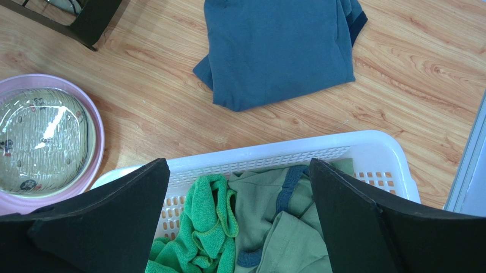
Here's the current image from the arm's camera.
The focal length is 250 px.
Question: To retreat from the white basket at x=373, y=149, should a gripper at the image's centre head right or left in the picture?
Answer: Left

Question: In a per-half count of items, which half's total, right or left, does the white basket at x=373, y=149 not add to?
Answer: Left

